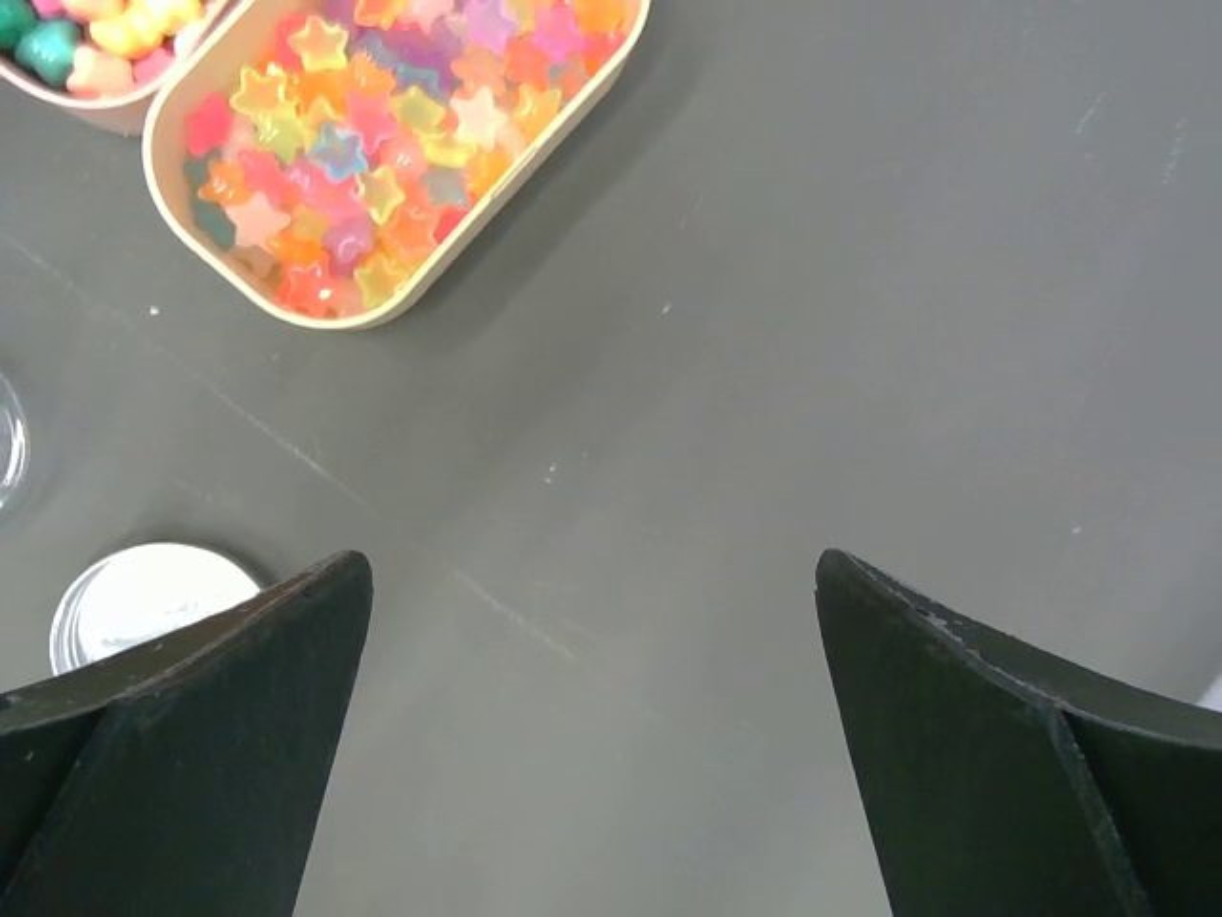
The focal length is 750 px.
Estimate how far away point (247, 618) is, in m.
0.10
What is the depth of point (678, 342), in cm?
32.4
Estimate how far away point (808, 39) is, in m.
0.32
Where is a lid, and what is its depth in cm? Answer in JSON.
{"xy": [149, 591], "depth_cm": 29.9}
